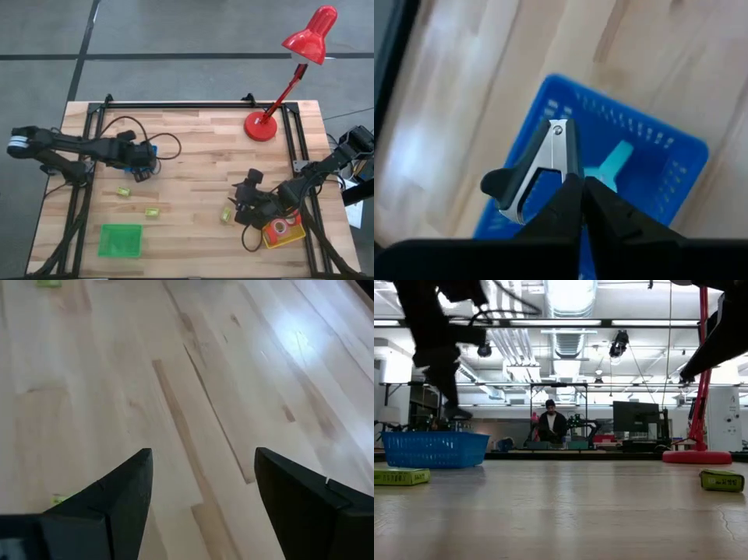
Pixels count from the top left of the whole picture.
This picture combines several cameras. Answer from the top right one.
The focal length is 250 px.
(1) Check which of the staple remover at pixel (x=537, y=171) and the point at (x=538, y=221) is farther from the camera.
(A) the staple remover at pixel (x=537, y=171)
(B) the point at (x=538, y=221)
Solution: A
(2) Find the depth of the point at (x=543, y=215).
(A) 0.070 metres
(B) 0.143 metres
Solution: A
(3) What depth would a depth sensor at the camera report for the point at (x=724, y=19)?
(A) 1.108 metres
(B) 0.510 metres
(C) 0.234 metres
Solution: C
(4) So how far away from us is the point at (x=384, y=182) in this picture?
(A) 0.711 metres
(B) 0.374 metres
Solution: B
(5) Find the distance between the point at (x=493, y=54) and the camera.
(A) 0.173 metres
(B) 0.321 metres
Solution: B
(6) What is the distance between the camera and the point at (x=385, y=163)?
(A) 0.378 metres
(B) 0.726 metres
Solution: A
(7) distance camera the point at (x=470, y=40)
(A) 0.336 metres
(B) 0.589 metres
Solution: A
